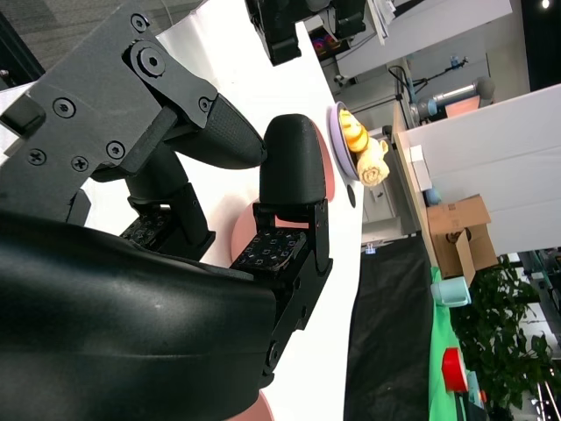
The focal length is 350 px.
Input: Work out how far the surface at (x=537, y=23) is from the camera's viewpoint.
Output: 317.5 cm
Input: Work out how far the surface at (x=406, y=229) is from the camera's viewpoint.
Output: 178.2 cm
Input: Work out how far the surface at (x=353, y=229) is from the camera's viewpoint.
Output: 77.2 cm
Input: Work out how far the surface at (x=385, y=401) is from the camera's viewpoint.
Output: 76.7 cm
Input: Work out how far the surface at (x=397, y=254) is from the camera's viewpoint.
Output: 103.8 cm
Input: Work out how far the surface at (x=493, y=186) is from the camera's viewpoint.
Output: 185.8 cm
